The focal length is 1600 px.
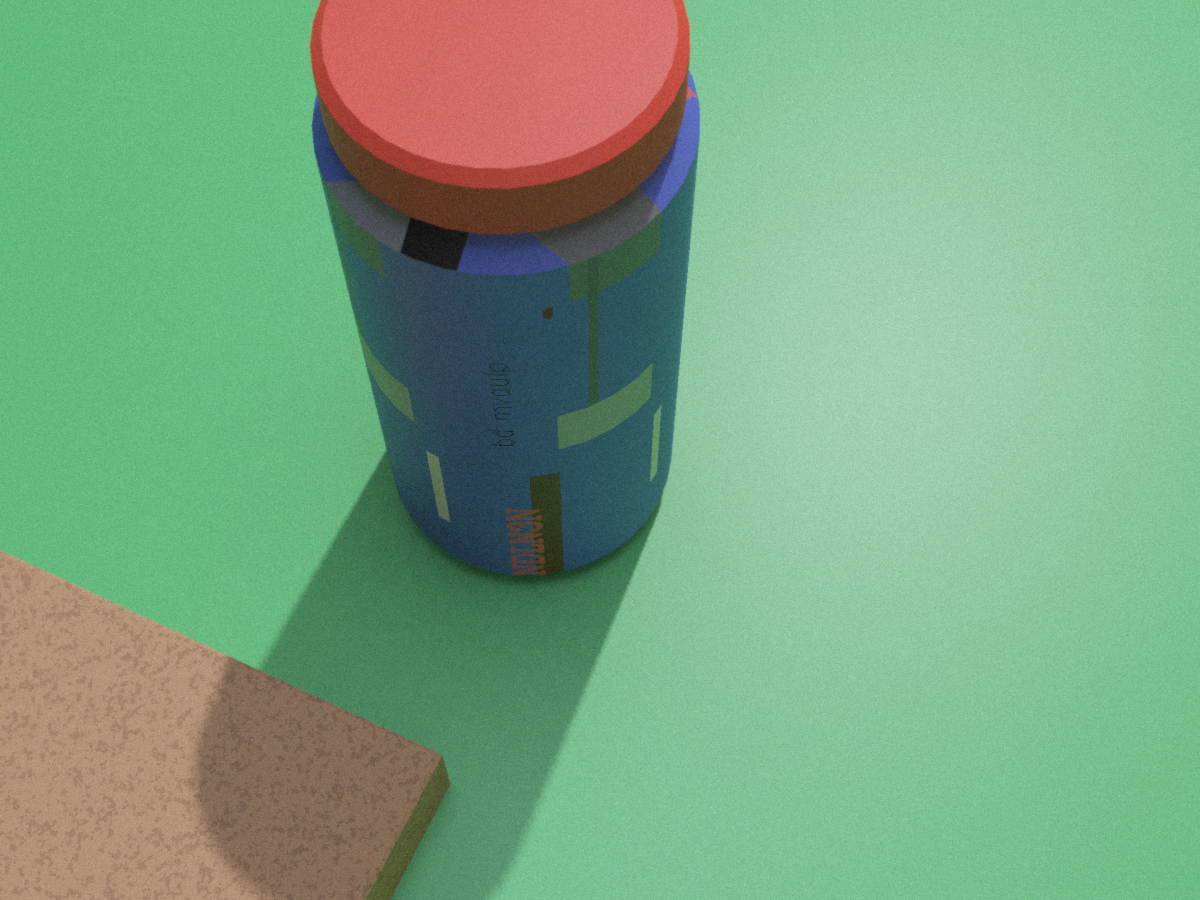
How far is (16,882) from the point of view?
29.5 cm

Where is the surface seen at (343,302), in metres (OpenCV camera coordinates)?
(-0.061, -0.035, 0.381)

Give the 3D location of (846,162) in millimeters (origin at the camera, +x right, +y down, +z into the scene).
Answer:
(62, -72, 401)

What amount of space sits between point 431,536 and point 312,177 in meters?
0.109

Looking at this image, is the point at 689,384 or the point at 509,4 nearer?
the point at 509,4

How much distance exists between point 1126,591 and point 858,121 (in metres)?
0.138

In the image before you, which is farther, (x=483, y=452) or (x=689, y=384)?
(x=689, y=384)

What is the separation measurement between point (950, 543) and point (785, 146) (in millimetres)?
114

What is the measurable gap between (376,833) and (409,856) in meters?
0.018

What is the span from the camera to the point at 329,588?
13.62 inches

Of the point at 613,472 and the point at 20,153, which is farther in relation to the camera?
the point at 20,153

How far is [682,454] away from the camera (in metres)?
0.362

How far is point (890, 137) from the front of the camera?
0.405 m

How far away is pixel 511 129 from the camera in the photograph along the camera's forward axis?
0.756 feet

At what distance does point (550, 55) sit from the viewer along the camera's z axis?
0.237 m

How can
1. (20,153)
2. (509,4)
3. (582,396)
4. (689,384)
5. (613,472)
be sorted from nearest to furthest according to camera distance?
(509,4)
(582,396)
(613,472)
(689,384)
(20,153)

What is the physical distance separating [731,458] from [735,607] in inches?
1.43

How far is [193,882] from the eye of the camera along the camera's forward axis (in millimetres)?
295

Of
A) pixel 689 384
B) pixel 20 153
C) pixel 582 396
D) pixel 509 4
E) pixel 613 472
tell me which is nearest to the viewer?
pixel 509 4

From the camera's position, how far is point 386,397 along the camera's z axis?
0.299 m

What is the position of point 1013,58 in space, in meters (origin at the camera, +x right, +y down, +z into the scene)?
(0.108, -0.102, 0.418)

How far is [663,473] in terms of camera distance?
0.342 metres

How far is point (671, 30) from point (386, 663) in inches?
6.15
